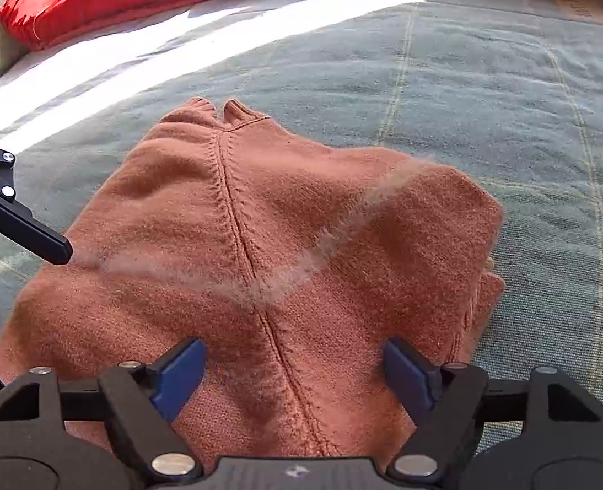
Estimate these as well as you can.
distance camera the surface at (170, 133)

25.4 centimeters

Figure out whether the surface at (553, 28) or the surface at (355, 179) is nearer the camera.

the surface at (355, 179)

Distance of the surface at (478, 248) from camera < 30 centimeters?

yep

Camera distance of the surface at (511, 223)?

22.2 centimeters

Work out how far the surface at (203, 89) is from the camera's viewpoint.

42.1 centimeters

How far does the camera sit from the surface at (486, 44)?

36.5 centimeters

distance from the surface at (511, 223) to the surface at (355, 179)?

10.5 centimeters

